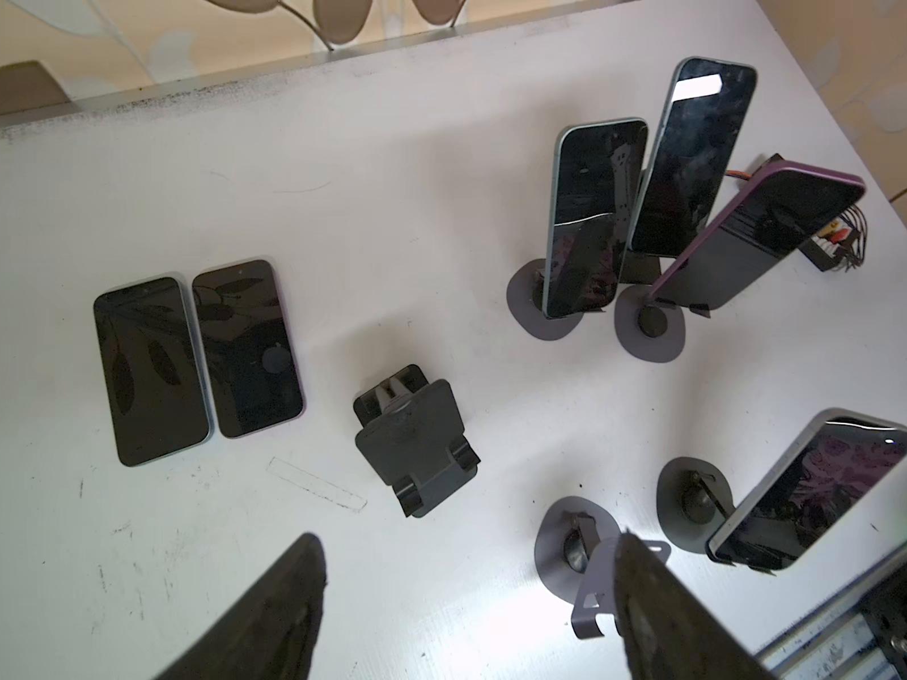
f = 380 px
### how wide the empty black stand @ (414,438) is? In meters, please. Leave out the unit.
0.07

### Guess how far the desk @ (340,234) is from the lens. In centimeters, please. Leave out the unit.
39

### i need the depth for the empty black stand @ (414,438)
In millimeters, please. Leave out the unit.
261

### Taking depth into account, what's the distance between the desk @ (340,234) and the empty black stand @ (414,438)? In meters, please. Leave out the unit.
0.23

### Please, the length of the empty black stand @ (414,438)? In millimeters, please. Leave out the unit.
109

